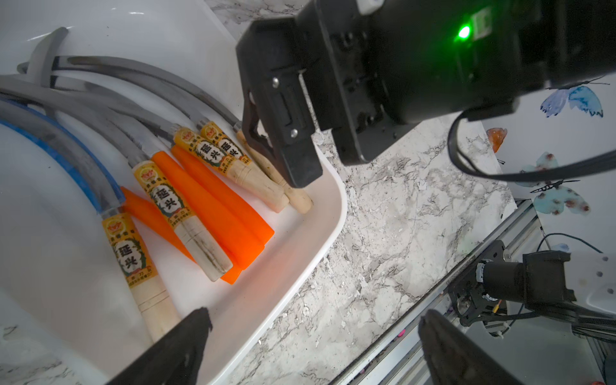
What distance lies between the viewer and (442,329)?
2.83 inches

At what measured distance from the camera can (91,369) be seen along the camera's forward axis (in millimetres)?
143

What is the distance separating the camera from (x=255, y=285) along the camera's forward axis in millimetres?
245

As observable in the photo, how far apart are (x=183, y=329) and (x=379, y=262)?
0.310 meters

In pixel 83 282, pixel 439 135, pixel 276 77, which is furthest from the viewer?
pixel 439 135

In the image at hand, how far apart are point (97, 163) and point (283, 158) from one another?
0.225m

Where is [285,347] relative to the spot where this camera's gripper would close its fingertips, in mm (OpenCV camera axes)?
(-30, 121, 166)

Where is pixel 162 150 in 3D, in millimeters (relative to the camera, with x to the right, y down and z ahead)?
(-160, -45, 233)

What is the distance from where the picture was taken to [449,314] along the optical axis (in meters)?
0.378

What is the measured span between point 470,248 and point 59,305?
60.4cm

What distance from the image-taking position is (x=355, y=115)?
0.089 meters

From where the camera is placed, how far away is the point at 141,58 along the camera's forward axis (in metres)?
0.252

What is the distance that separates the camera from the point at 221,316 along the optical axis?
229 millimetres

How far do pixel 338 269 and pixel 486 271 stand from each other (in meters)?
0.297

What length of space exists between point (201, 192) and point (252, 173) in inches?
2.23

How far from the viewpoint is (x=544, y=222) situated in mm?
566

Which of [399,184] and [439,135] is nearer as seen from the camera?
[399,184]

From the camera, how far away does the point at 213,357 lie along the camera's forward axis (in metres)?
0.188

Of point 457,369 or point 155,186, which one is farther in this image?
point 155,186

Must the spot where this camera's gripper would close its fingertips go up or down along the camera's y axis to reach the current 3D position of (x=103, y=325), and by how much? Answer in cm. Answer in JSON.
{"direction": "down", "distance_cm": 6.1}

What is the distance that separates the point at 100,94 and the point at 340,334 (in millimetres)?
385

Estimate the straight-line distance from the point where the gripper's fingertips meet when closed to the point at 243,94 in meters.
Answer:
0.099

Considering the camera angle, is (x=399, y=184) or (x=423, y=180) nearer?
(x=399, y=184)

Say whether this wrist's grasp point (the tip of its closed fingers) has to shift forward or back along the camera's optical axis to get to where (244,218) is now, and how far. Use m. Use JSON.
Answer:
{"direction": "forward", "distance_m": 0.151}

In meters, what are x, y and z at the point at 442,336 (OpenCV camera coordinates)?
(0.043, 0.043, 0.071)

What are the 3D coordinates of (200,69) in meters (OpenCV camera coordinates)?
(-0.142, -0.152, 0.279)

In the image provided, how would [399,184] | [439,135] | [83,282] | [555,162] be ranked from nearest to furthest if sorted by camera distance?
[83,282] → [399,184] → [439,135] → [555,162]
